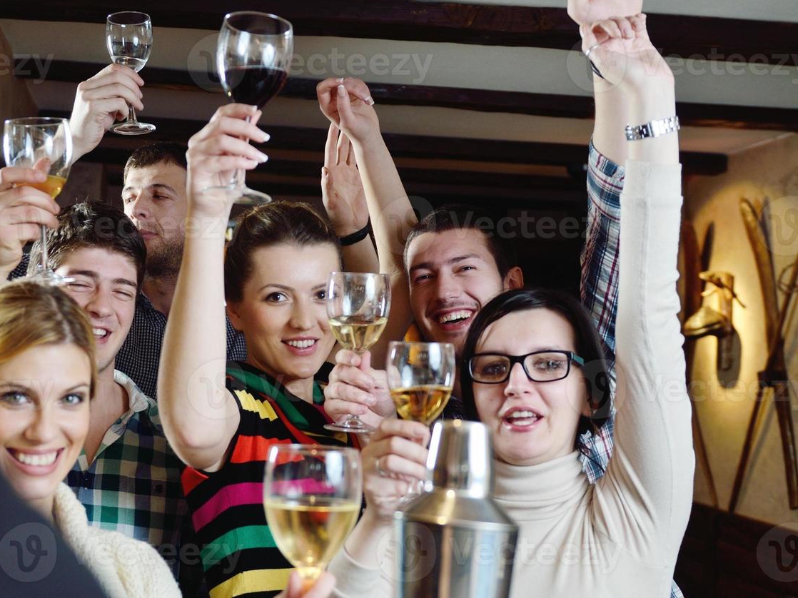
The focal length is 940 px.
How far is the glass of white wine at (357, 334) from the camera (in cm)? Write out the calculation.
Edge pixels: (359, 272), (358, 433)
Physical size: about 23.8 cm
Size in pixels = sqrt((359 - 358)^2 + (433 - 272)^2) = 161 px
Depth = focal length * physical size / size in pixels = 940 * 23.8 / 161 = 139.0 cm
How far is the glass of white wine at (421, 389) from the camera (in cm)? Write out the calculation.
Edge pixels: (428, 342), (428, 427)
Physical size: about 10.5 cm
Size in pixels = 427 - 342 = 85 px
Depth = focal length * physical size / size in pixels = 940 * 10.5 / 85 = 116.1 cm
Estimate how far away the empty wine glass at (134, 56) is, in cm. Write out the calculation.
Edge pixels: (128, 11), (131, 135)
Physical size: about 27.2 cm
Size in pixels = sqrt((131 - 128)^2 + (135 - 11)^2) = 124 px
Depth = focal length * physical size / size in pixels = 940 * 27.2 / 124 = 206.2 cm
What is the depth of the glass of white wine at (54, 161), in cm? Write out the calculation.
Edge pixels: (36, 117), (36, 282)
Physical size: about 22.3 cm
Size in pixels = 282 - 117 = 165 px
Depth = focal length * physical size / size in pixels = 940 * 22.3 / 165 = 127.0 cm
